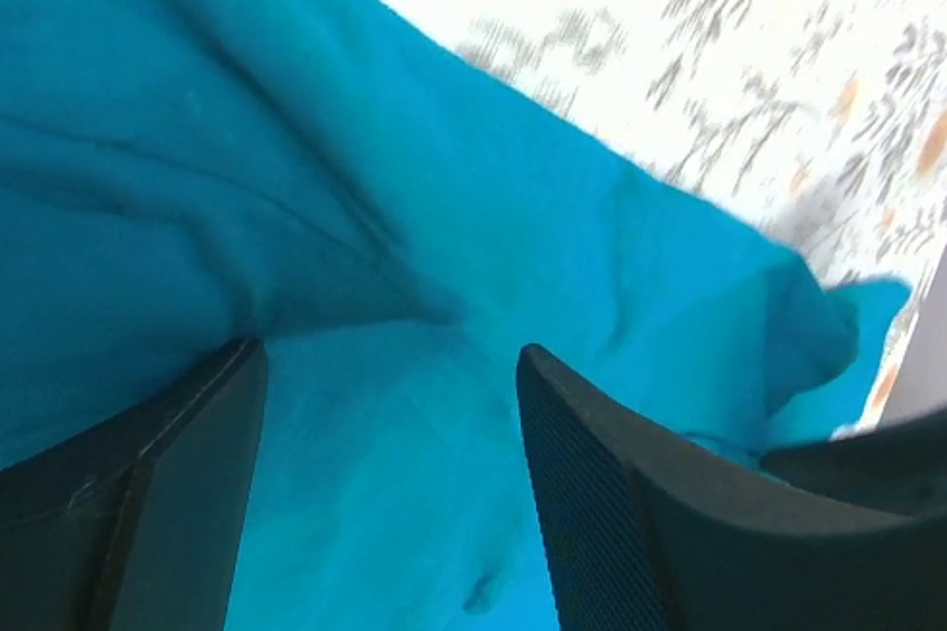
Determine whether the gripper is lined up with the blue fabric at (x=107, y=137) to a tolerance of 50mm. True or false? false
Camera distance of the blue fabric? The blue fabric sits 116mm from the camera.
